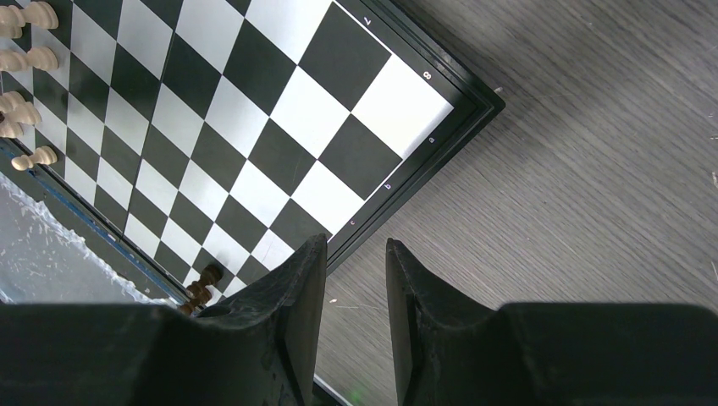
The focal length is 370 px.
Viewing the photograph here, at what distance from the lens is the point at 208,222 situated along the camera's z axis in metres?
0.272

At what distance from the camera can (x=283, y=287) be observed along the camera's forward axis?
92mm

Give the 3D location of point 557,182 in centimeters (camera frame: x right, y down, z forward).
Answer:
(9.6, -1.1, 17.8)

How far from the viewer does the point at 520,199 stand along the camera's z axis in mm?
190

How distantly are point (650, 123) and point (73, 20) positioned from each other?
32.5 cm

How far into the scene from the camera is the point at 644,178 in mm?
162

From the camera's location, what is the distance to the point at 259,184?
233 millimetres

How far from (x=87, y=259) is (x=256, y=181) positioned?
13.29 inches

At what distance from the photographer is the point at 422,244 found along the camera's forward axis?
0.229 m

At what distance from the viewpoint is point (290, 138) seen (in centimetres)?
20.5

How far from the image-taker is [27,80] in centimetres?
28.2

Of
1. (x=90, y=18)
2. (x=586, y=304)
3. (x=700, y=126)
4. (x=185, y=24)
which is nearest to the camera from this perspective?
(x=586, y=304)

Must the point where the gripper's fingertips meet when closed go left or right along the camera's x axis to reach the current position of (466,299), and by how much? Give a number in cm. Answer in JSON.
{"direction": "right", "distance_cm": 2.7}

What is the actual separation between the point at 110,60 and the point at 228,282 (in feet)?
0.589

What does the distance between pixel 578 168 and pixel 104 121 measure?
0.309 meters

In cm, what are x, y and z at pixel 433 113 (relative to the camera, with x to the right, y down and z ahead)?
(3.3, -4.1, 16.6)

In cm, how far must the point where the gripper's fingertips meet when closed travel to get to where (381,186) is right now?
5.5

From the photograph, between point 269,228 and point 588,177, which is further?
point 269,228

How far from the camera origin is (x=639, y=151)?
6.23 inches

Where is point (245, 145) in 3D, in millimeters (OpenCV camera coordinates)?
(-69, -36, 221)

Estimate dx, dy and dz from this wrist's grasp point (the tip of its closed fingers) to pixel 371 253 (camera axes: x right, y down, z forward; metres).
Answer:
(0.010, 0.017, 0.100)

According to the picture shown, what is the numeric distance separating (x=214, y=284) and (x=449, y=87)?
0.836ft

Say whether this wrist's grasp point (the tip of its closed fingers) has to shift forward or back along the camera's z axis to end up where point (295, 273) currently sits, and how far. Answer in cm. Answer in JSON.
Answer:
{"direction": "back", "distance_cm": 4.8}

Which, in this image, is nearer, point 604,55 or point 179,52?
point 604,55

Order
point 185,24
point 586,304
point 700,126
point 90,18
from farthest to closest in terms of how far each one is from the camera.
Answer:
point 90,18, point 185,24, point 700,126, point 586,304

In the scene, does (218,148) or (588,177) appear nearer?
(588,177)

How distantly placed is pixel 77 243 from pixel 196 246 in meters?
0.237
